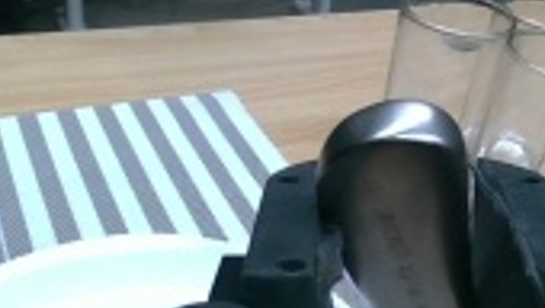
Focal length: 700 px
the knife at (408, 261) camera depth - 9cm
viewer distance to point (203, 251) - 33cm
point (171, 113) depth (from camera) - 46cm
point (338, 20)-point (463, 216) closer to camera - Point (463, 216)
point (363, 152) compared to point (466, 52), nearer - Point (363, 152)
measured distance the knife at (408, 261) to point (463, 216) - 1cm
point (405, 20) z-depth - 36cm
